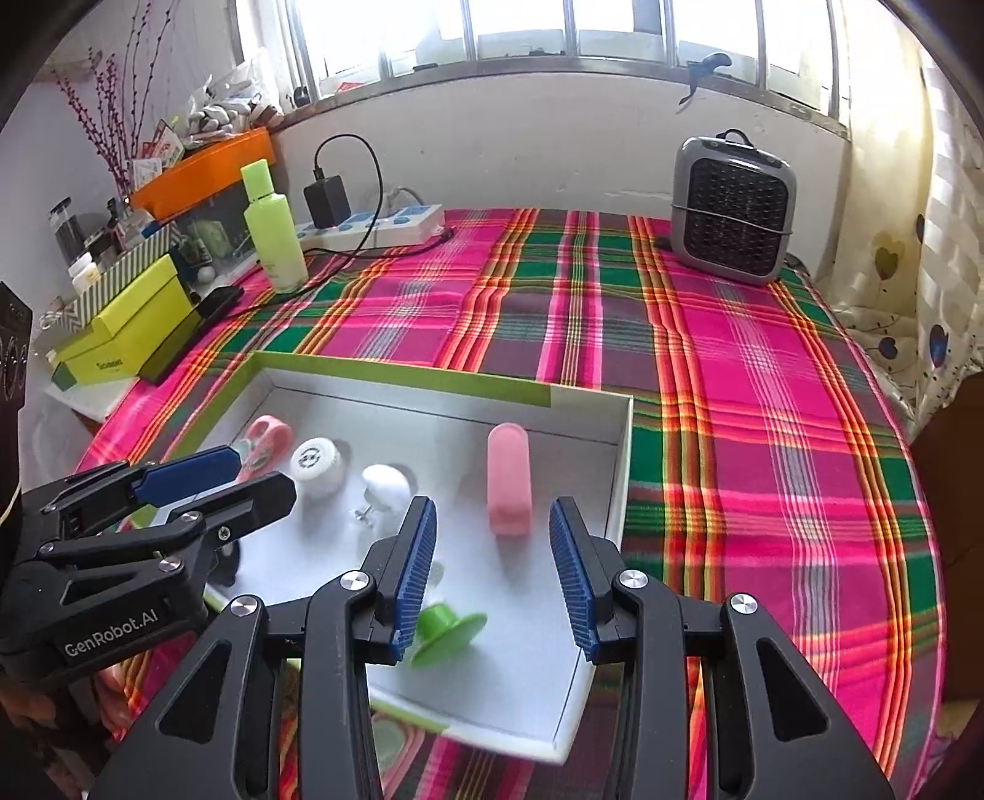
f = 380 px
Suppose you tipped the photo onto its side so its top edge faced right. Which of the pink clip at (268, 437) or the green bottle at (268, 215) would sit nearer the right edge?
the green bottle

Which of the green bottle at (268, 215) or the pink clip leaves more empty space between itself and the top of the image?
the pink clip

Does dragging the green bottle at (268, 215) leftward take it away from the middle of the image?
yes

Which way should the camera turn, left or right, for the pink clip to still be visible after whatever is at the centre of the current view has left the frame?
left

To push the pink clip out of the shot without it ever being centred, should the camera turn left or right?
right

